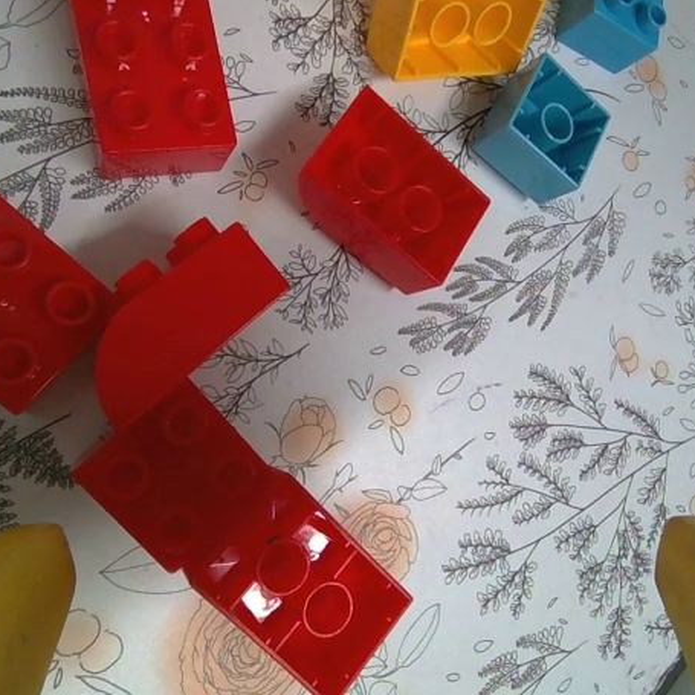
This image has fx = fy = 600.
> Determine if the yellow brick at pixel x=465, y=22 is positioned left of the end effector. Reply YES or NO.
NO.
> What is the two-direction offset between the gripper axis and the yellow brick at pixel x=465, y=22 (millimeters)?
right: 30 and up: 77
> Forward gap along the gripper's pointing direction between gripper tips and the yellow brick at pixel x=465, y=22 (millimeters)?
126
